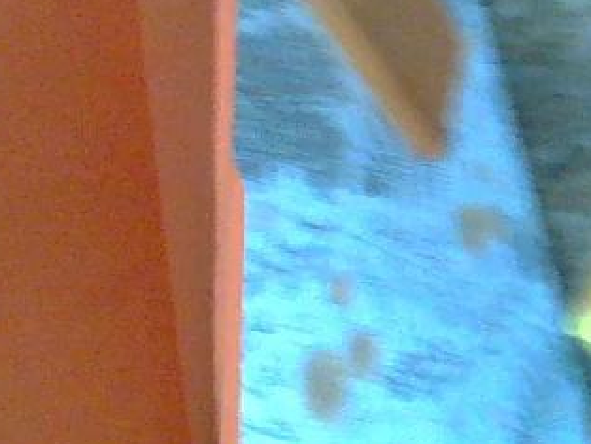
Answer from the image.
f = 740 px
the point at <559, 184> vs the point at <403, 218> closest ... the point at <403, 218>
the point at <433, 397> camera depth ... 465 millimetres
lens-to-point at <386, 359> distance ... 431 millimetres
